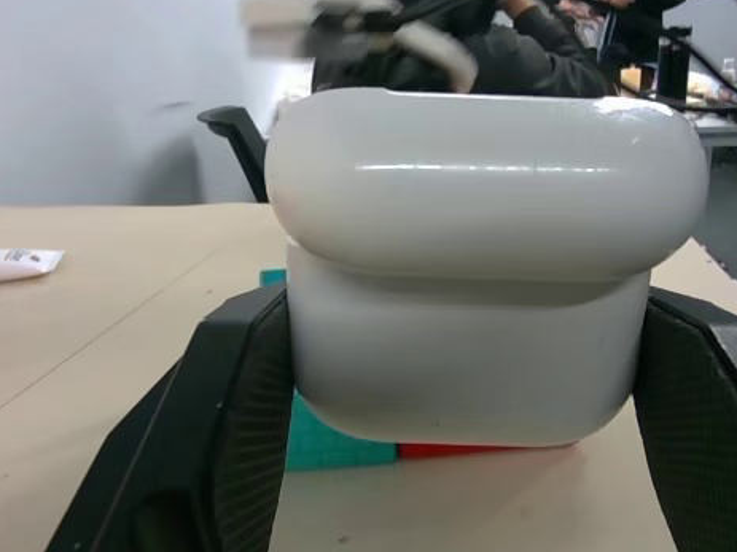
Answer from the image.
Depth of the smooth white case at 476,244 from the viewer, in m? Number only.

0.074

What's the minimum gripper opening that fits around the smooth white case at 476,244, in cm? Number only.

4.9

